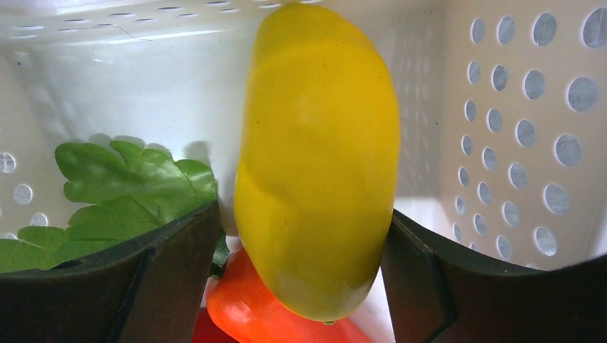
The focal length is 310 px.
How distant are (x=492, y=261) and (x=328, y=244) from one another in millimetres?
46

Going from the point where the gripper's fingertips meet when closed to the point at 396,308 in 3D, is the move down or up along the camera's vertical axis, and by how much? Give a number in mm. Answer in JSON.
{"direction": "down", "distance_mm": 31}

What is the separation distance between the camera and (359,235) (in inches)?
4.02

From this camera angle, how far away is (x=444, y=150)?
149 mm

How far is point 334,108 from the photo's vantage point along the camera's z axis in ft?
0.293

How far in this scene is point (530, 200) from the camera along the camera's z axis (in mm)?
98

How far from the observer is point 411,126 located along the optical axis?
0.148m

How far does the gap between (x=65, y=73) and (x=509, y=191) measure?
18.4 cm

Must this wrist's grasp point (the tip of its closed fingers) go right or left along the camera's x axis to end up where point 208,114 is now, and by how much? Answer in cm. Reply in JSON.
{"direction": "left", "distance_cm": 4.0}

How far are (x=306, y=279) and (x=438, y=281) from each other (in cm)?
4.7

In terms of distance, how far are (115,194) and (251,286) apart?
0.275 ft

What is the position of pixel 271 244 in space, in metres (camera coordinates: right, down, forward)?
(-0.013, 0.025, 0.105)

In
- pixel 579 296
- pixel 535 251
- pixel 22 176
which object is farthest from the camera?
pixel 22 176

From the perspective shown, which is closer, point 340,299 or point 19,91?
point 340,299

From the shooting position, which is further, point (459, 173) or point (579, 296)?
point (459, 173)

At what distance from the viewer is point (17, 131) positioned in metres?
0.132

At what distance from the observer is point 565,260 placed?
88mm

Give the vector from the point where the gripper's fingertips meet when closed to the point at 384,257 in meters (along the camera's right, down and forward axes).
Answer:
(0.036, 0.017, -0.024)

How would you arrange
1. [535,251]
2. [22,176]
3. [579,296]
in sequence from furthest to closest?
[22,176], [535,251], [579,296]

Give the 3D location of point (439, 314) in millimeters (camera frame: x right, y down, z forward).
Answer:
(31, 35, 74)

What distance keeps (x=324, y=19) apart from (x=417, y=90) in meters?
0.064

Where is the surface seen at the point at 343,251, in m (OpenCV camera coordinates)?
(0.011, 0.027, 0.102)

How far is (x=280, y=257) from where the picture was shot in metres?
0.105

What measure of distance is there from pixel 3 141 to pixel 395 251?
0.163m

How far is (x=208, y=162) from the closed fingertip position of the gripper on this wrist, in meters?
0.049

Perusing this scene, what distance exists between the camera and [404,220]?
0.373 feet

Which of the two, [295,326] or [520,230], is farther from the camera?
[295,326]
